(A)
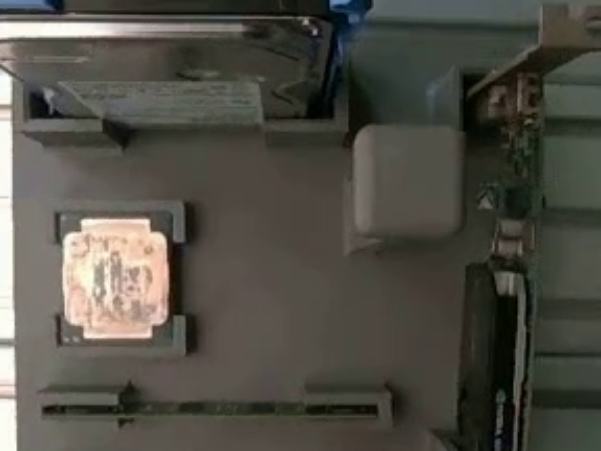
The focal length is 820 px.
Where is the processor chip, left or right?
left
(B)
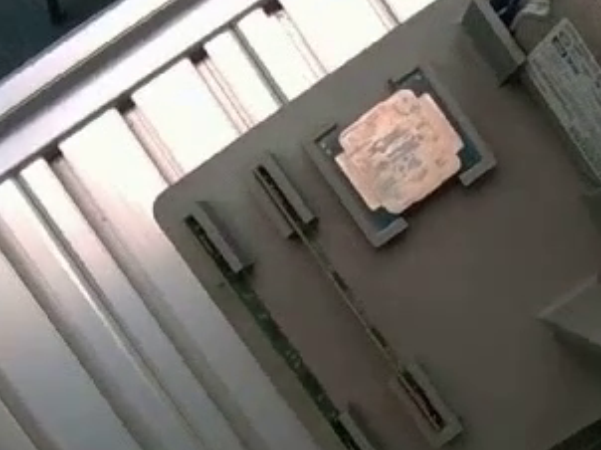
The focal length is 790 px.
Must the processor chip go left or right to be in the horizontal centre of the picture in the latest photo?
left
